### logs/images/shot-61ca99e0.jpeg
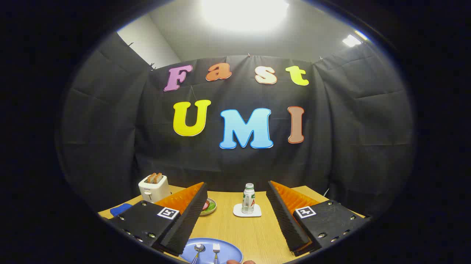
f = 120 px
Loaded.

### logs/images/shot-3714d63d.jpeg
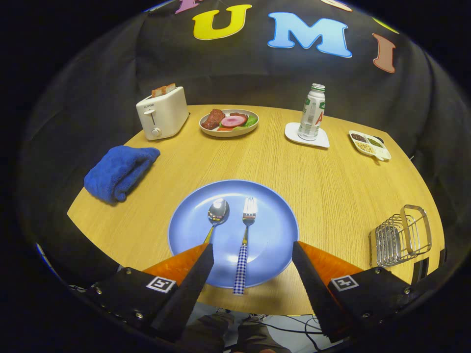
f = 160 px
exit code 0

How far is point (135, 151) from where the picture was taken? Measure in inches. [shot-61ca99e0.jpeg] Roughly 32.9 in.
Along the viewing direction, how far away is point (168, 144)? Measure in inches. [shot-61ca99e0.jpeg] Point (168, 144) sits about 32.5 in away.
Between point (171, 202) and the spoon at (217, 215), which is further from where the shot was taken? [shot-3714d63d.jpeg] Point (171, 202).
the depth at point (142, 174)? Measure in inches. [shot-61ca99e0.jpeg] Roughly 32.3 in.
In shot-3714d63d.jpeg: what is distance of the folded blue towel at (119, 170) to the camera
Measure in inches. It's about 11.6 in away.
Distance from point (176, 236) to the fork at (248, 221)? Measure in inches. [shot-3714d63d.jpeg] I'd say 4.8 in.
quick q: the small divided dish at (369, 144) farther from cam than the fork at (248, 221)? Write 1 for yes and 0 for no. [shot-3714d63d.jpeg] 1
